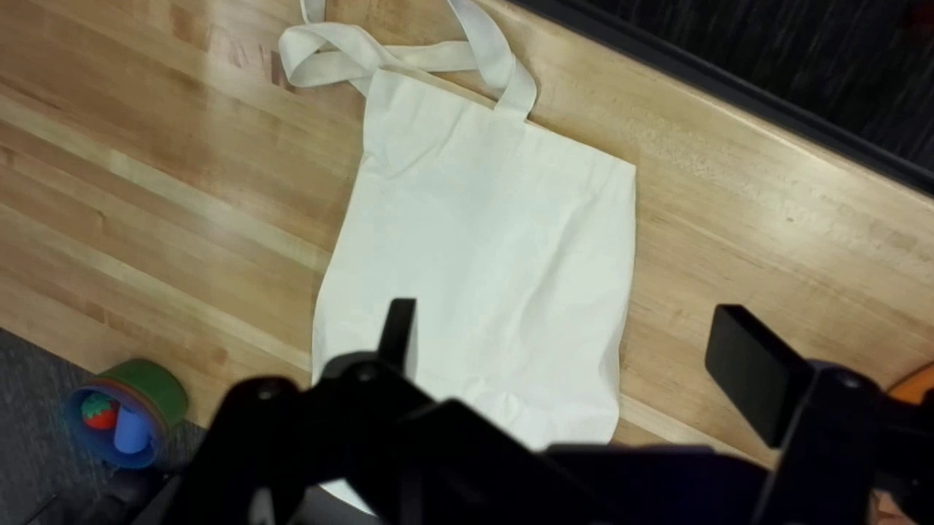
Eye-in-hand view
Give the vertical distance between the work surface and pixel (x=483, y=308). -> 5.3 cm
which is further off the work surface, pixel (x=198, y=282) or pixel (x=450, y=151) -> pixel (x=450, y=151)
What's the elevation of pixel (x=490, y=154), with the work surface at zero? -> 2.2 cm
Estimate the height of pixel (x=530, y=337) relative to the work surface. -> 6.2 cm
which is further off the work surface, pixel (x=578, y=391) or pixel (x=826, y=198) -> pixel (x=578, y=391)
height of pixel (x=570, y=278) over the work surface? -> 5.1 cm
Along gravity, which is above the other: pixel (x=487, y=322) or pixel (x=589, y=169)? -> pixel (x=487, y=322)
